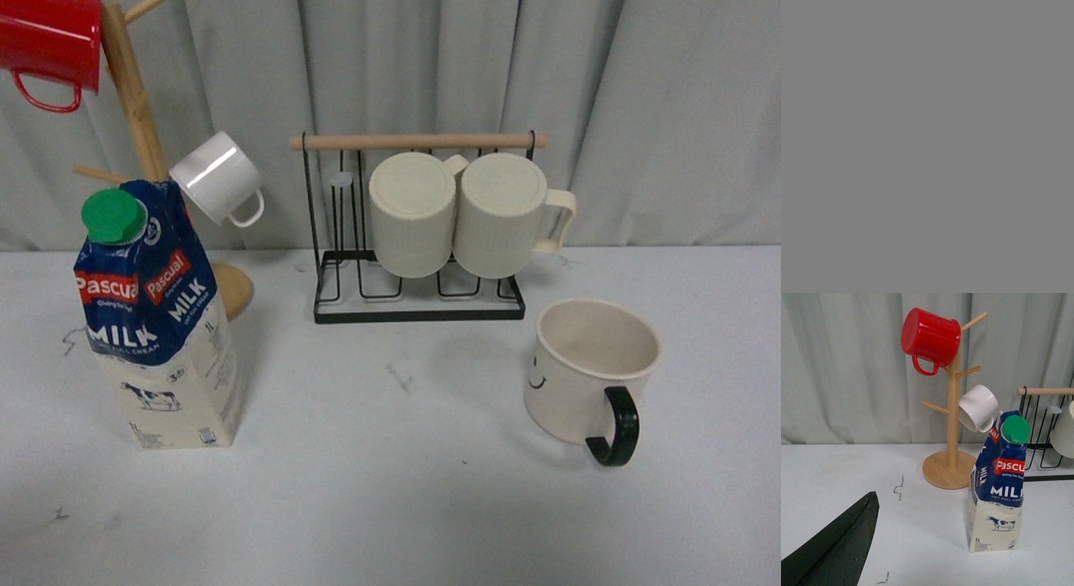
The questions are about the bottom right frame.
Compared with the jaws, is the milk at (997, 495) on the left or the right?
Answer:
Right.
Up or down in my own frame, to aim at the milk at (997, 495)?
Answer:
Down.
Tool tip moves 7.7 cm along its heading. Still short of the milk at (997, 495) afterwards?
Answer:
Yes.
